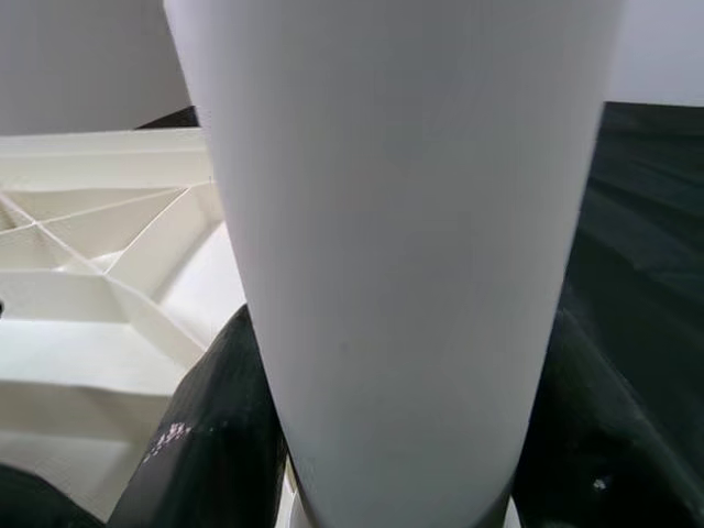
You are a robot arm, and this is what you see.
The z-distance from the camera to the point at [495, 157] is 4.9 cm.
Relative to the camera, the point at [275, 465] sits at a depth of 6.2 cm.
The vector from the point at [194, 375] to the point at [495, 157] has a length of 5.1 cm.
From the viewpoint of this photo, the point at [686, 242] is 27.2 cm away.
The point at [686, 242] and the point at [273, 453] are 30.4 cm apart.
